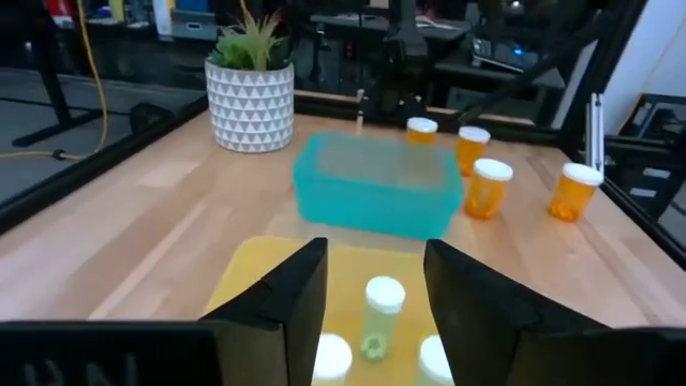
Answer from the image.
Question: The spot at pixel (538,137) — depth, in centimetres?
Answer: Depth: 70.0 cm.

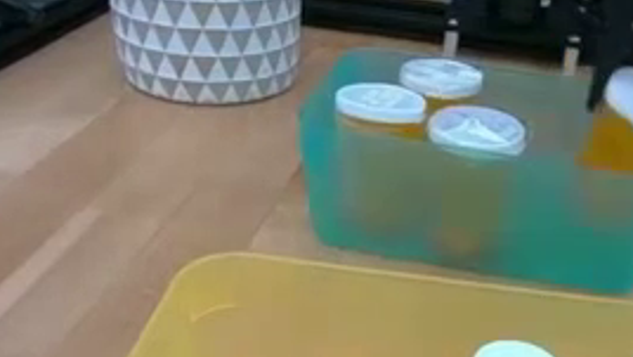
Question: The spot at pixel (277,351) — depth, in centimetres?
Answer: Depth: 26.8 cm.

